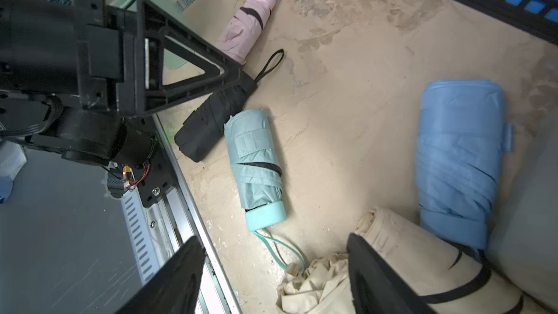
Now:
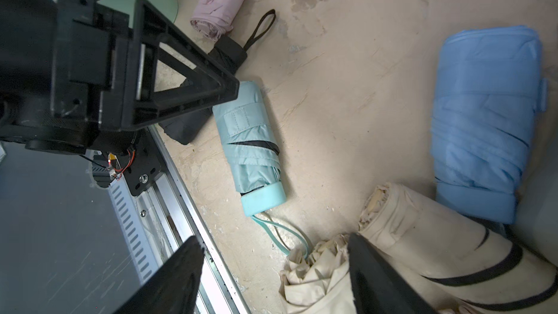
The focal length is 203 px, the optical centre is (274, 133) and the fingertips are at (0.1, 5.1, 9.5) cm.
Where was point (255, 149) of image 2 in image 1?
[260, 170]
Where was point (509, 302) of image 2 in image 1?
out of view
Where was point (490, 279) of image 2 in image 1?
[463, 296]
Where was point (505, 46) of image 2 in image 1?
[473, 95]
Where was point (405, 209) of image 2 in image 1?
[389, 230]
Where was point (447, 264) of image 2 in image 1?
[425, 282]
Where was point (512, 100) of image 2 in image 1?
[480, 140]
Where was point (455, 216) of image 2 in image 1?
[432, 239]
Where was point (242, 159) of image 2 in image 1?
[248, 178]
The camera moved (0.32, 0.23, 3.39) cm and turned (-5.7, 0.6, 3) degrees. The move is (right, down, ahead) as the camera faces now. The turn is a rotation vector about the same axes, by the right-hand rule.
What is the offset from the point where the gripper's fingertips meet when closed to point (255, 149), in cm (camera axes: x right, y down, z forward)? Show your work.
Match in image 1: (260, 170)
Lens distortion: small
Without the rotation = (260, 170) rotated by (5.7, -0.6, -3) degrees = (259, 150)
Parallax in x = 259 - 255 = 4 px, too small to triangulate
Estimated depth ≈ 24.1 cm
Right of the camera = (x - centre x) × depth / focal length = (255 - 274) × 24.1 / 203 = -2.3 cm
Down from the camera = (y - centre y) × depth / focal length = (149 - 133) × 24.1 / 203 = 1.9 cm
From the fingertips = (right, down, depth) - fingertips = (-2.3, 1.9, 24.1) - (0.1, 5.1, 9.5) = (-2.4, -3.2, 14.6) cm
Would the fingertips close on that exact spot? no
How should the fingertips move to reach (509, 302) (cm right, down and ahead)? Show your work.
Match in image 1: out of view, so can't triangulate
Estimated depth ≈ 14.8 cm
Right of the camera ≈ 17.2 cm
Down from the camera ≈ 11.5 cm
From the fingertips = (right, down, depth) - fingertips = (17.2, 11.5, 14.8) - (0.1, 5.1, 9.5) = (17.1, 6.4, 5.3) cm
Would the fingertips close on that exact spot? no
